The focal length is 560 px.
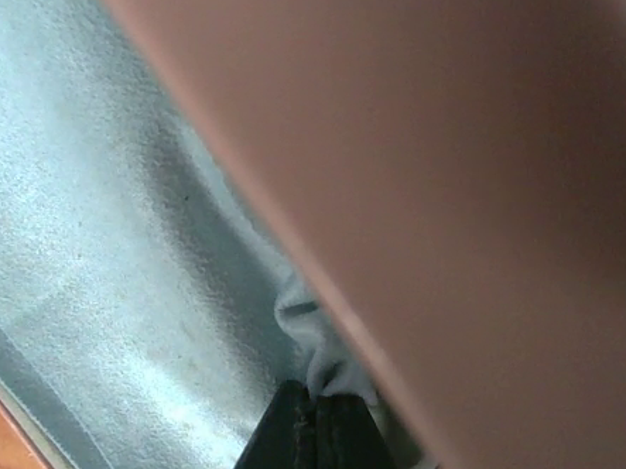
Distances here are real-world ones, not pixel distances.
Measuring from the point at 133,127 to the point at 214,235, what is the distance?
22 millimetres

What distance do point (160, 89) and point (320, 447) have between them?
0.06 meters

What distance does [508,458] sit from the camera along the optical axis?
9.9cm

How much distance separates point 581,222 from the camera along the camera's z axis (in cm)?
8.1

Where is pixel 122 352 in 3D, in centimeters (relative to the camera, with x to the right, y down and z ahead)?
(-3.6, 2.2, 10.5)

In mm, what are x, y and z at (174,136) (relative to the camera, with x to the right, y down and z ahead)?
(-23, -16, 90)

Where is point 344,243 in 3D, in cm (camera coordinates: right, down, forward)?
(0.5, 0.1, 8.9)

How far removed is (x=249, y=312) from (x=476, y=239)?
0.04 metres

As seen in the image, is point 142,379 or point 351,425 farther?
point 142,379

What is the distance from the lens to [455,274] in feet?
0.28

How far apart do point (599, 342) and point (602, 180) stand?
0.088 ft

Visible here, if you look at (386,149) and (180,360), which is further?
(180,360)

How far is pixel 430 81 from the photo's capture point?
7.8 cm

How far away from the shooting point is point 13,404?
11.4 centimetres

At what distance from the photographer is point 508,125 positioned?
3.09 inches

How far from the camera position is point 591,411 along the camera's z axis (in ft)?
0.31

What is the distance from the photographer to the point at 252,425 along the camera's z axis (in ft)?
0.34

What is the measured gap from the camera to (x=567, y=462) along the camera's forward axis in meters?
0.10

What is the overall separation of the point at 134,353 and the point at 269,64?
0.195 feet

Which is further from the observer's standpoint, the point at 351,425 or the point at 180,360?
the point at 180,360
